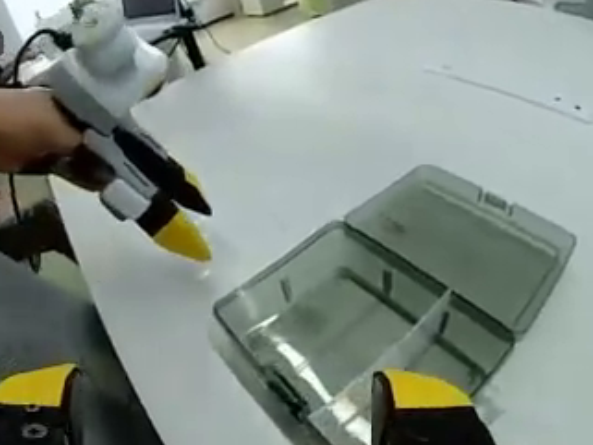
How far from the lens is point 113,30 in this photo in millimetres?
201

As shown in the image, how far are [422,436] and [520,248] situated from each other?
24.7cm

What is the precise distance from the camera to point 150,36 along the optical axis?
0.77 m

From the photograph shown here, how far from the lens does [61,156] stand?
0.24 m

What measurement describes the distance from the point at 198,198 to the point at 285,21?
4101 mm

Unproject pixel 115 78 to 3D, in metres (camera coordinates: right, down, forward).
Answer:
(-0.115, -0.094, 0.220)

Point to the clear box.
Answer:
[398, 305]

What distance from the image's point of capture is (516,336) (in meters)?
0.20

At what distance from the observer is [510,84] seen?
50.3 centimetres

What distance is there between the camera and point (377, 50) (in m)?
0.69

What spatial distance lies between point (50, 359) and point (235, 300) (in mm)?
158

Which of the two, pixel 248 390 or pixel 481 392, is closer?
pixel 481 392

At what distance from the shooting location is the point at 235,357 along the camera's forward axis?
0.27 metres

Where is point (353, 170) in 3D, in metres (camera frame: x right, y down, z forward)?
(0.063, -0.054, 0.415)

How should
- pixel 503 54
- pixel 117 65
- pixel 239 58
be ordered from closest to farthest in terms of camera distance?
pixel 117 65, pixel 503 54, pixel 239 58

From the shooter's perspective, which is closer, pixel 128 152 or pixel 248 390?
pixel 248 390

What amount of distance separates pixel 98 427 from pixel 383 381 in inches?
8.87

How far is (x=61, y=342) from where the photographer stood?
27.0 centimetres
